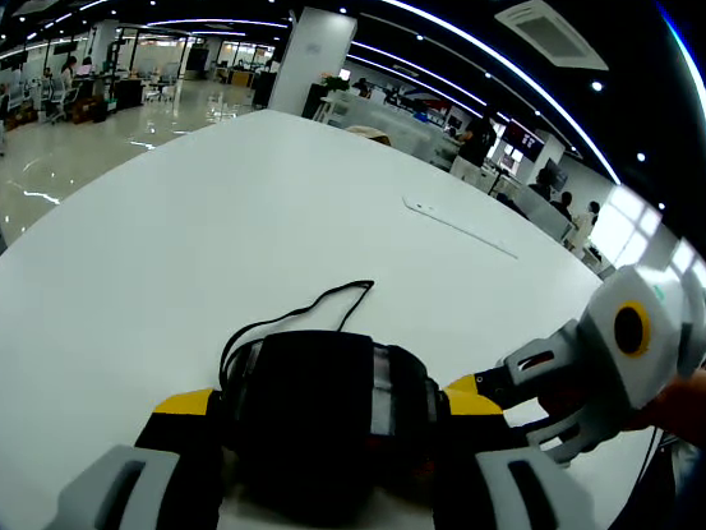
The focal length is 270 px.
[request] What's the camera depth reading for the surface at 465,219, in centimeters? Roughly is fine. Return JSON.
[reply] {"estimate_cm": 58}
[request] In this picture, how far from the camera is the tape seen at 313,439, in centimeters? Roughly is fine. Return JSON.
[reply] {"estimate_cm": 7}
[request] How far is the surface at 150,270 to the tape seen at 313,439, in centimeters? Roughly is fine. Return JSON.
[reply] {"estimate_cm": 18}
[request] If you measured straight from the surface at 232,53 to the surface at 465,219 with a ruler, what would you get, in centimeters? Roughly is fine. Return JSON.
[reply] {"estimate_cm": 661}
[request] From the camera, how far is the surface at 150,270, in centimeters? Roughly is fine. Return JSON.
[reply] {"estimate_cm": 17}
